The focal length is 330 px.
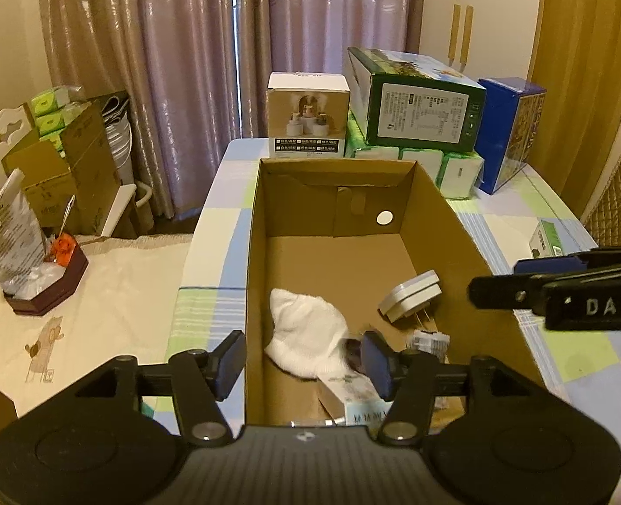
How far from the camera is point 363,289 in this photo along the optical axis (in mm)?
417

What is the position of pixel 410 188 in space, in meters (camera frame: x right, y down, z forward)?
(0.140, -0.089, 0.438)

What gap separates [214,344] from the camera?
34.9 centimetres

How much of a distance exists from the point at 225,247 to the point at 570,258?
422 mm

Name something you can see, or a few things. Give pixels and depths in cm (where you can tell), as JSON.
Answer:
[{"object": "flat little carton", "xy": [358, 400]}, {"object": "small packet", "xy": [428, 341]}, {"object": "white cloth", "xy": [310, 330], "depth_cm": 31.8}, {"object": "big cardboard box", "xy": [349, 260], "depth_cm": 45.5}, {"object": "white plug", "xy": [410, 298], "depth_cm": 33.8}]

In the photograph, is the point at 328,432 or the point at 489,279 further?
the point at 489,279

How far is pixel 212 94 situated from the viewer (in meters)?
1.36

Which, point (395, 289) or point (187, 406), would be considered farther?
point (395, 289)

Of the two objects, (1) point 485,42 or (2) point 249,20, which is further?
(2) point 249,20

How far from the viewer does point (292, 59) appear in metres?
1.28

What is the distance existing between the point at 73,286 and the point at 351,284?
2.523ft

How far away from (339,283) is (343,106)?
0.951ft

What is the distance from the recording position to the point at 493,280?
6.85 inches

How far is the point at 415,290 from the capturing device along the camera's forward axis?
0.34 metres

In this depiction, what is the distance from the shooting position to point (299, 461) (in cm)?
5.1

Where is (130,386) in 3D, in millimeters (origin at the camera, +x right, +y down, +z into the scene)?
(-48, 36, 73)

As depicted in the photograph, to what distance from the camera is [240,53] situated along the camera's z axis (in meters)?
1.22

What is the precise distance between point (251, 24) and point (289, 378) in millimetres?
1392
